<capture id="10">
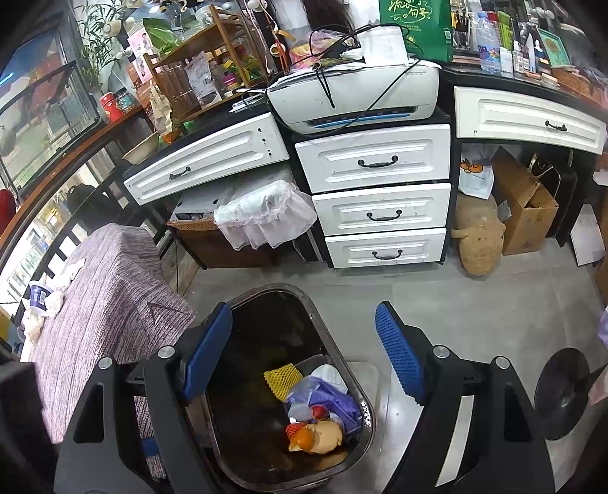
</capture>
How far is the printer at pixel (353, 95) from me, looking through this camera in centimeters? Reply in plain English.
The depth of the printer at pixel (353, 95) is 43.1 cm.
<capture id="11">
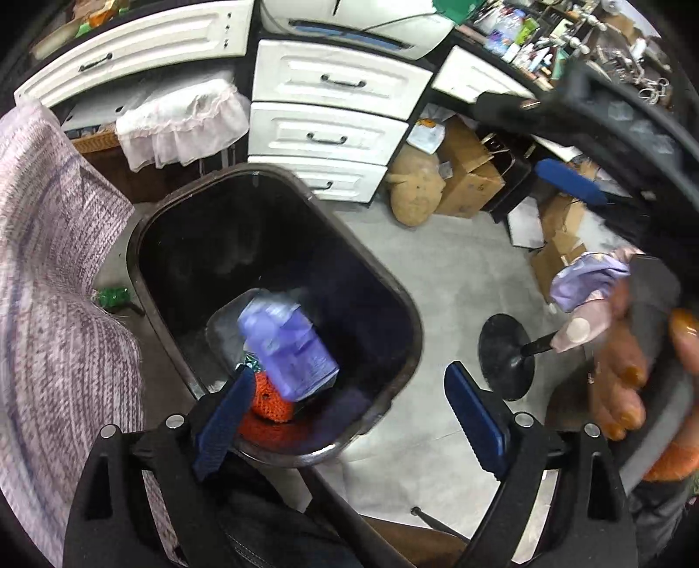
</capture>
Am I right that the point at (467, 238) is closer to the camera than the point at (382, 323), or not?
no
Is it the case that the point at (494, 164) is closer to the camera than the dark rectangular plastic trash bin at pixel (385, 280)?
no
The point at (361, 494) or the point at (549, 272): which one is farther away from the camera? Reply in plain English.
In this photo, of the point at (361, 494) and the point at (549, 272), the more distant one is the point at (549, 272).
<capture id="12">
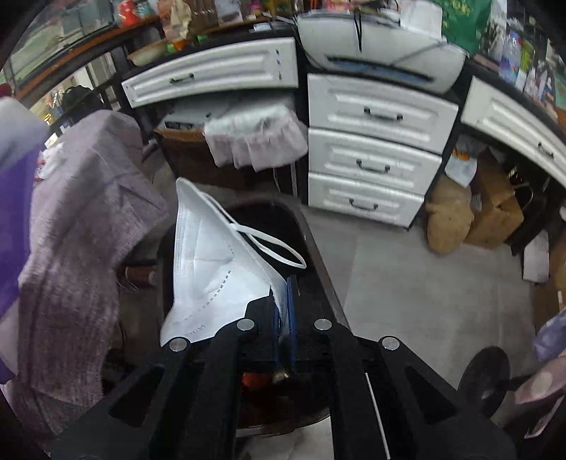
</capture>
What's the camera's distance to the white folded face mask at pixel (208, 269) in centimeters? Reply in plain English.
The z-distance from the camera to the white folded face mask at pixel (208, 269) is 15.2 cm.
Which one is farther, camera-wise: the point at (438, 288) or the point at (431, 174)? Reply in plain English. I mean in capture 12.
Checking the point at (438, 288) against the point at (431, 174), the farther from the camera turns out to be the point at (438, 288).
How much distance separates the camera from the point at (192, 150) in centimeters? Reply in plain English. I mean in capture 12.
The depth of the point at (192, 150) is 90.2 cm.
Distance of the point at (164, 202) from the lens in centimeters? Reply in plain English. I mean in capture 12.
Along the camera's viewing axis, the point at (164, 202) is 27.4 cm out.
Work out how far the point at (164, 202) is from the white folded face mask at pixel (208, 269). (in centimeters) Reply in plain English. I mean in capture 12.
The white folded face mask at pixel (208, 269) lies at a distance from the point at (164, 202) of about 18.1 cm.
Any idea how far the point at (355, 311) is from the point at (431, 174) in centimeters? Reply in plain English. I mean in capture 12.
The Euclidean distance from the point at (355, 311) to the point at (431, 174) measures 52.7 cm.
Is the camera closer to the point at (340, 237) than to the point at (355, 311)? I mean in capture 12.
no
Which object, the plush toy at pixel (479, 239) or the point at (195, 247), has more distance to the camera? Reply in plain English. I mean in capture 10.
Of the plush toy at pixel (479, 239) and the point at (195, 247), the more remote from the camera is the point at (195, 247).
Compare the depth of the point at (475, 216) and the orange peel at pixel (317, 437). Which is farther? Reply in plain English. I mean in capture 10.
Comparing how far the point at (475, 216) and the orange peel at pixel (317, 437) are from the camera, the farther is the point at (475, 216).
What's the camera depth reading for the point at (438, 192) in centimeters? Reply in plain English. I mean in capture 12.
Relative to the camera, the point at (438, 192) sits at a depth of 68.0 cm.
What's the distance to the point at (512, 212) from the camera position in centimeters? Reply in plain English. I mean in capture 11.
Measured from the camera, the point at (512, 212) is 124.8 cm away.
